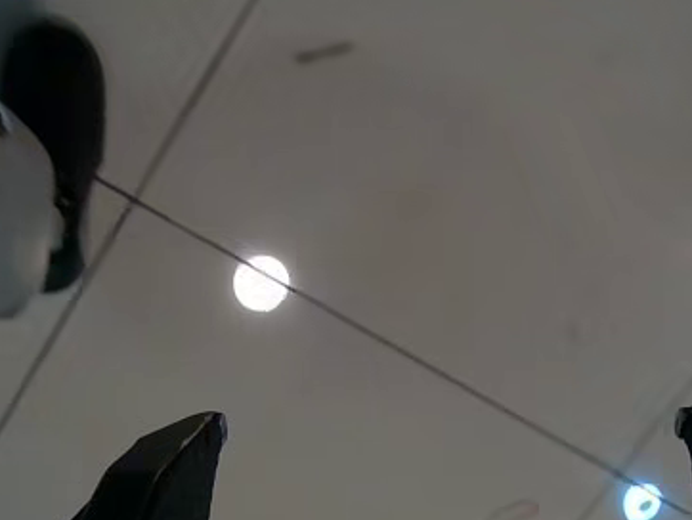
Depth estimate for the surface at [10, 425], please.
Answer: 64.5 centimetres.
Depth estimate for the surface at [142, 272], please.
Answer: 63.8 centimetres.
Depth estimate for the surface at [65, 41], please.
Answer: 55.8 centimetres.
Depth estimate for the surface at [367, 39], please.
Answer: 61.6 centimetres.
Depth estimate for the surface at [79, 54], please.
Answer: 55.9 centimetres.
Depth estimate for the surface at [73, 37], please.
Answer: 56.2 centimetres.
